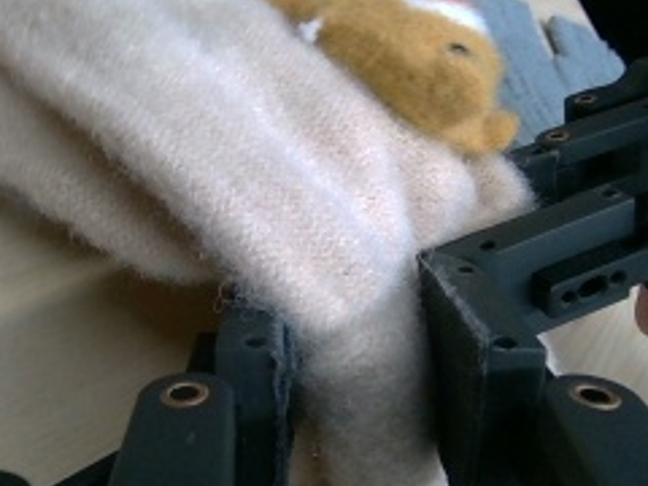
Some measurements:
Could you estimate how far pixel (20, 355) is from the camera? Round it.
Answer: 4 inches.
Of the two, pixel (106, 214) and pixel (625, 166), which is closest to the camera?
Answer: Pixel (106, 214).
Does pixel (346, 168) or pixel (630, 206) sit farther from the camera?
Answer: Pixel (630, 206).
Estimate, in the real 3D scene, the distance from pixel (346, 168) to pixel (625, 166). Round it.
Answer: 4 inches.
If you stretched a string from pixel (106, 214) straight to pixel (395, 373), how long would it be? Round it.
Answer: 2 inches.
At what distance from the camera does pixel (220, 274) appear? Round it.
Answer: 3 inches.
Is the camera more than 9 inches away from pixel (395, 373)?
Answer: No.
